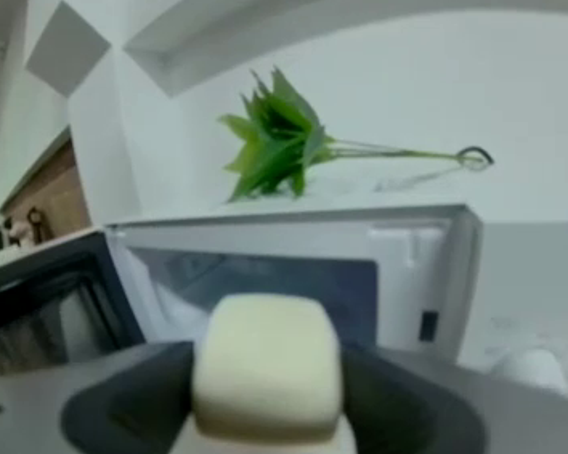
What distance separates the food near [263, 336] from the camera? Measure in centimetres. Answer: 8.7
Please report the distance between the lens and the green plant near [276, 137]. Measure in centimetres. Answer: 21.2
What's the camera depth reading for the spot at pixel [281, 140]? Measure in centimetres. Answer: 21.0
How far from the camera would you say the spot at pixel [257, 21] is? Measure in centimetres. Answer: 52.4
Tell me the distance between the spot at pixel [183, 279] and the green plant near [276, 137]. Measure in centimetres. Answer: 28.9
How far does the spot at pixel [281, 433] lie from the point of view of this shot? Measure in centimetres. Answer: 7.2
